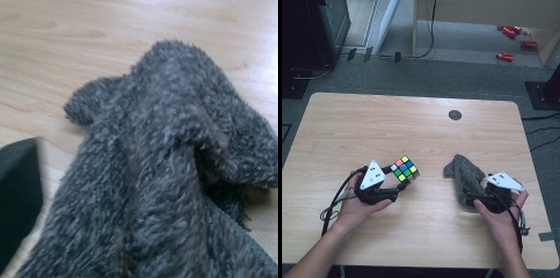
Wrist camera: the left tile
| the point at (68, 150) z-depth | 17.6 cm |
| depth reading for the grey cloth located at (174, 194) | 8.1 cm |
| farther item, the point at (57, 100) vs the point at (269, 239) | The point at (57, 100) |
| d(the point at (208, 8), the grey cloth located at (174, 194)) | 23.2 cm |
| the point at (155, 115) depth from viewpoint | 9.7 cm |
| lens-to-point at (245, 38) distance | 23.2 cm |
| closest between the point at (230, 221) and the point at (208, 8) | The point at (230, 221) |
